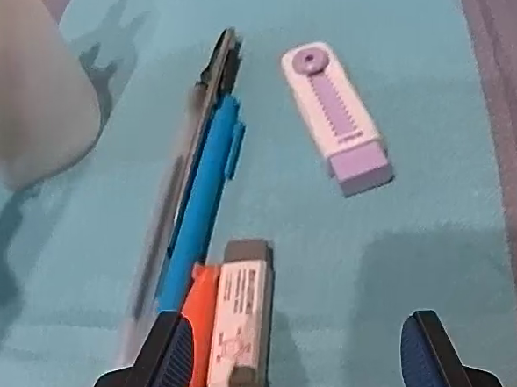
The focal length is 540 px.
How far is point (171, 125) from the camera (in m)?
0.245
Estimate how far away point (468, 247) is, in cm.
17.8
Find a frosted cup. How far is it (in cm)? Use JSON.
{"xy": [10, 85], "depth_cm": 20.3}
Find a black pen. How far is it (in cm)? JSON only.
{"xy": [208, 103], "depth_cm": 23.8}
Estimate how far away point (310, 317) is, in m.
0.175
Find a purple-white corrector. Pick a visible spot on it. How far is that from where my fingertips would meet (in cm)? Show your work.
Where the fingertips would meet: pixel (303, 332), depth ≈ 12.9 cm
Purple-white corrector: pixel (337, 120), depth ≈ 20.7 cm
Ahead = object depth - fingertip depth = 20.7 - 12.9 = 7.8 cm
Right of the fingertips ≈ 1.4 cm
Down from the fingertips ≈ -6.0 cm
Total distance = √(ahead² + right² + down²) = √(7.8² + 1.4² + (-6.0)²) = 9.9 cm
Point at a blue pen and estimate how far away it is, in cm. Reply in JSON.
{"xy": [208, 190], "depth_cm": 20.9}
